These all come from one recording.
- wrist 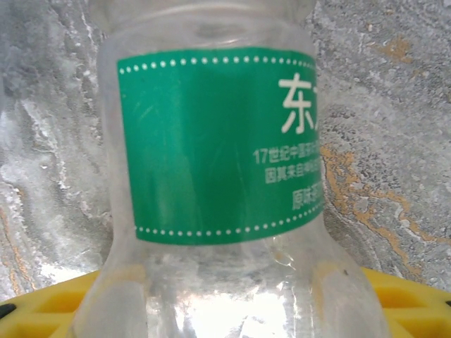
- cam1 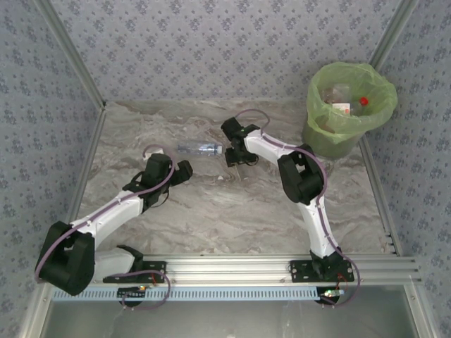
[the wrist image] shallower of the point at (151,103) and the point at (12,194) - The point at (151,103)
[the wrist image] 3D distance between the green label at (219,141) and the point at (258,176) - 0.013 metres
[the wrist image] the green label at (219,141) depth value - 0.061 metres
